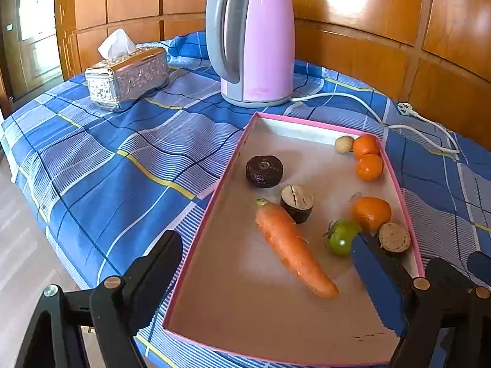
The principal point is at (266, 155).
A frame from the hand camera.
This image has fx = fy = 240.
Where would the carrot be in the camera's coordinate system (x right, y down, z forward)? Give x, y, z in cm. 1.0, 5.1, 19.2
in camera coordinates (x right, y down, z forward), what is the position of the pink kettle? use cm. -2.6, -23.6, 33.2
